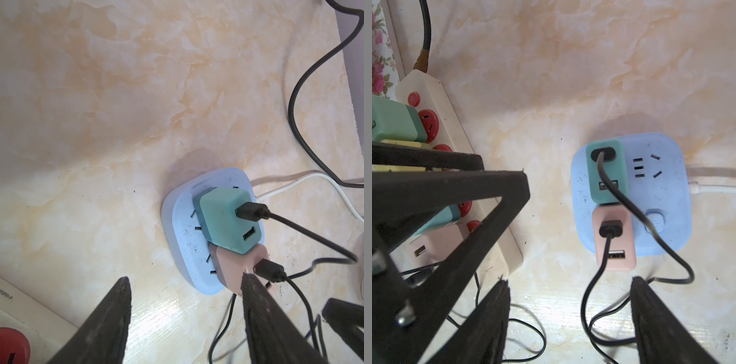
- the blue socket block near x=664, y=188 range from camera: 164 mm
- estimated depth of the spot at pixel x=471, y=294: 263 mm
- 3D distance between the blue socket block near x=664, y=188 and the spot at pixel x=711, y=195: 57 mm
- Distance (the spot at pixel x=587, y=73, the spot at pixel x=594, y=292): 218 mm
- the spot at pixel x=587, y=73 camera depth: 215 mm
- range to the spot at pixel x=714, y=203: 178 mm
